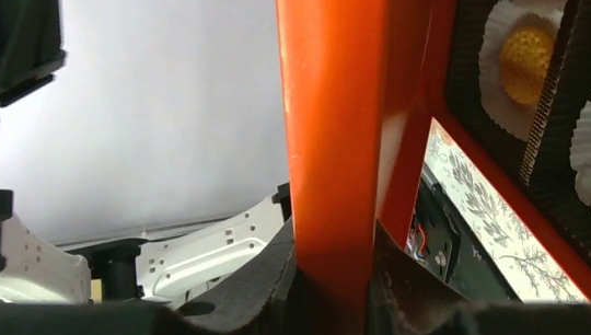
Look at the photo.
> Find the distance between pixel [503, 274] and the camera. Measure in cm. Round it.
about 37 centimeters
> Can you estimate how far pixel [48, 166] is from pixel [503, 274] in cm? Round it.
about 69 centimeters
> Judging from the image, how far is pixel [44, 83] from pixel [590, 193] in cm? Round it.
about 31 centimeters
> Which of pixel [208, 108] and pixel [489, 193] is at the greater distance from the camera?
pixel [208, 108]
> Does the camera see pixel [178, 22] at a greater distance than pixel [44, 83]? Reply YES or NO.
YES
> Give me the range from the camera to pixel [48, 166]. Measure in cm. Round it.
about 77 centimeters
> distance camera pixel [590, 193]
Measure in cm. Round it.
about 23 centimeters
